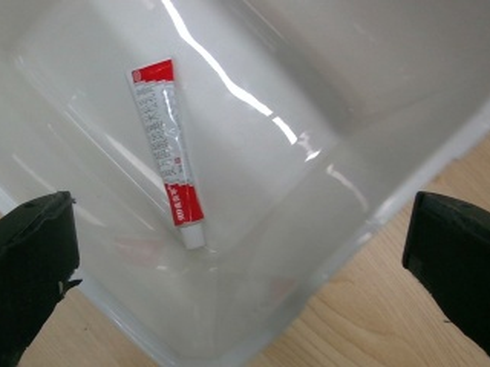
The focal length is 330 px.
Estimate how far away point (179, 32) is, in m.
0.239
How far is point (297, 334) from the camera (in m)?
0.246
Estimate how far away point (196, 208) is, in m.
0.236
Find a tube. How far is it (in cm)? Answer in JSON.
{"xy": [167, 153], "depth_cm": 23.7}
